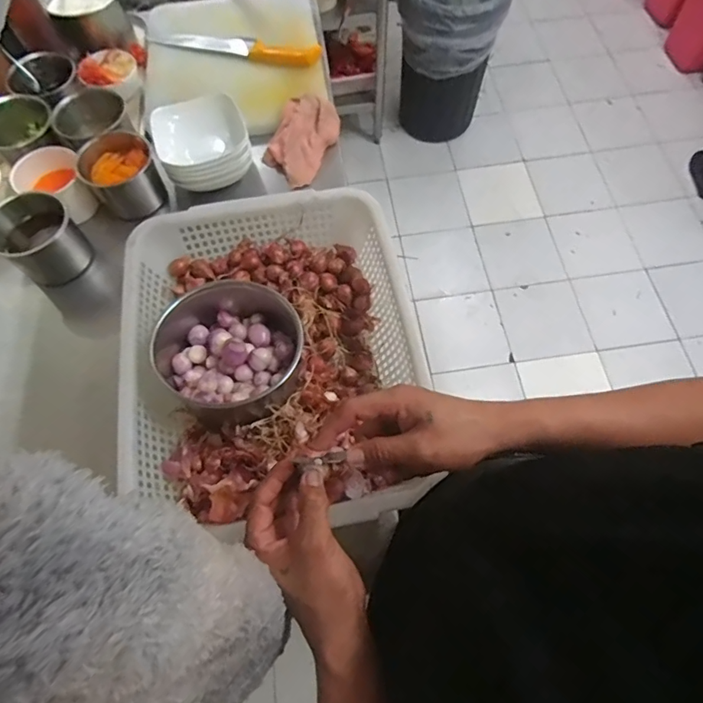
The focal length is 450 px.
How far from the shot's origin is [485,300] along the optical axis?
5.424 feet

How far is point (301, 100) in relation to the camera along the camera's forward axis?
0.802 meters

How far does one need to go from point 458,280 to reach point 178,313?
129.1 centimetres

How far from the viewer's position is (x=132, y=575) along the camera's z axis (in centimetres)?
11.6

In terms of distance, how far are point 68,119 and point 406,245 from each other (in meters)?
1.213

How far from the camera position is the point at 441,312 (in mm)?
1656

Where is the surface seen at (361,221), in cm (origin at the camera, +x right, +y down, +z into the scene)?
(1.4, -18.8, 65.3)

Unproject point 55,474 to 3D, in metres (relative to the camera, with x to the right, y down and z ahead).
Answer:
(-0.066, 0.027, 0.101)

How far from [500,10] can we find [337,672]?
5.986ft

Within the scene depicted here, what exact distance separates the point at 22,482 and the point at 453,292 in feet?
5.575

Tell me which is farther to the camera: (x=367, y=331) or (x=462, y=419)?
(x=367, y=331)

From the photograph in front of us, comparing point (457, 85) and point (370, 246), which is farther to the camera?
point (457, 85)

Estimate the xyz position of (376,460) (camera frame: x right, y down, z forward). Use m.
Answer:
(0.021, 0.090, 0.372)

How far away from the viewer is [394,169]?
1.984 metres

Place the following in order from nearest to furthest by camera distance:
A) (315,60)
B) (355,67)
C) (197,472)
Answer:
1. (197,472)
2. (315,60)
3. (355,67)

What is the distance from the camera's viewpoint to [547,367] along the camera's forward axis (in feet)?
5.051

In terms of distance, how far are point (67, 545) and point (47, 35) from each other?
105.1 cm

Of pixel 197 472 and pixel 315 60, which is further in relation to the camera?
pixel 315 60

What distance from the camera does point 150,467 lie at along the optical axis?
1.701 feet

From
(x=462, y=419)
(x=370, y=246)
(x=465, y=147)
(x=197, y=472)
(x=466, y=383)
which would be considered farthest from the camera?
(x=465, y=147)

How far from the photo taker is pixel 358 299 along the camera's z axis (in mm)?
648

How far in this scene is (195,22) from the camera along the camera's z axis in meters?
0.931

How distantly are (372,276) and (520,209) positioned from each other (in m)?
1.387
